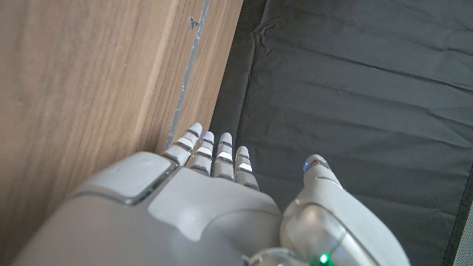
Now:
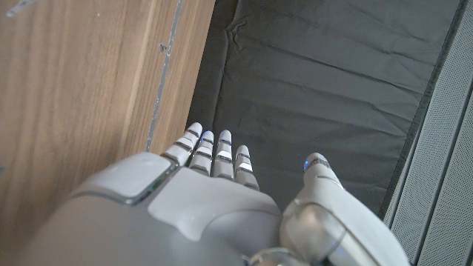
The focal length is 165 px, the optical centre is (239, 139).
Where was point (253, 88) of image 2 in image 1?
[282, 92]
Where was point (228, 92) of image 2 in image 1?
[255, 97]
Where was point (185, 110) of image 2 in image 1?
[209, 115]
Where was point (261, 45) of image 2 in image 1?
[290, 47]
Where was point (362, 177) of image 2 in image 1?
[420, 199]
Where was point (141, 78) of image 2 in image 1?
[167, 49]
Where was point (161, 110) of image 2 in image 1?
[185, 104]
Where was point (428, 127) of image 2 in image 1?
out of view
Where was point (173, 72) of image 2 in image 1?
[201, 62]
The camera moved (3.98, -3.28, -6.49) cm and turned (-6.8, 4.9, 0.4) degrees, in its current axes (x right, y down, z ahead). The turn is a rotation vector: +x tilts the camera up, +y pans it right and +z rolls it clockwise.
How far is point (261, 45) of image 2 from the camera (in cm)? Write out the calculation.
Same point in image 1: (290, 47)
Lens distortion: small, but non-square pixels can throw off triangulation
Depth ≈ 54.6 cm
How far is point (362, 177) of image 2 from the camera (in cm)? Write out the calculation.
Same point in image 1: (420, 199)
Lens distortion: small
Without the rotation = (420, 199) rotated by (6.8, -4.9, -0.4) degrees = (387, 173)
Parallax in x = 387 − 362 = 25 px
Pixels from centre = 387 − 239 = 148 px
Depth = (focal length × move right − pixels from centre × move ahead) ÷ parallax = (165 × 3.98 − 148 × (-6.49)) ÷ 25 = (656.7 − (-960.52)) ÷ 25 = 1617.22 ÷ 25 = 64.7 cm
